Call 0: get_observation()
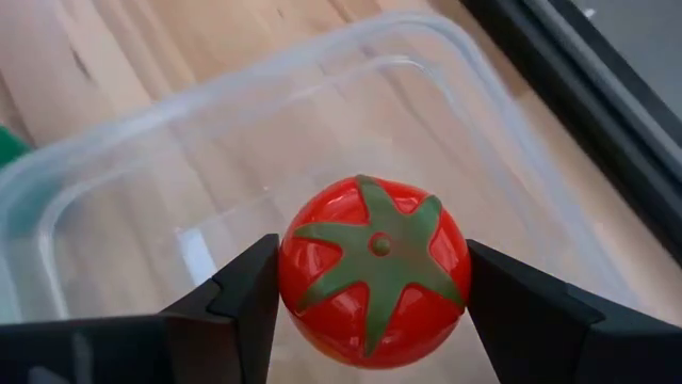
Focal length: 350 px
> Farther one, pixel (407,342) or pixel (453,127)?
pixel (453,127)
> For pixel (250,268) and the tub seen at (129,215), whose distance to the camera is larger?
tub seen at (129,215)
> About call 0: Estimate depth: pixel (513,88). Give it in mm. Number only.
193
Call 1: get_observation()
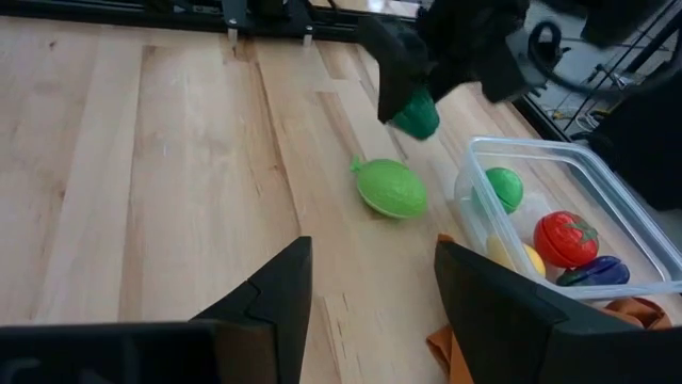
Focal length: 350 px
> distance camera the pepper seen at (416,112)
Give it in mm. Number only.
333
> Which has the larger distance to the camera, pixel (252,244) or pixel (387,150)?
pixel (387,150)
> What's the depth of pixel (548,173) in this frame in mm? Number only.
453
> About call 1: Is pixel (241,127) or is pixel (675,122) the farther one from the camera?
pixel (675,122)
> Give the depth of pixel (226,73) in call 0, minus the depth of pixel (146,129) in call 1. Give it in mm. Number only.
-153
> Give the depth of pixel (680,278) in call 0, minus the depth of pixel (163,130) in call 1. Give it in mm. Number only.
-172
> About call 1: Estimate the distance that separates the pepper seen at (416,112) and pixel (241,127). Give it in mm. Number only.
185
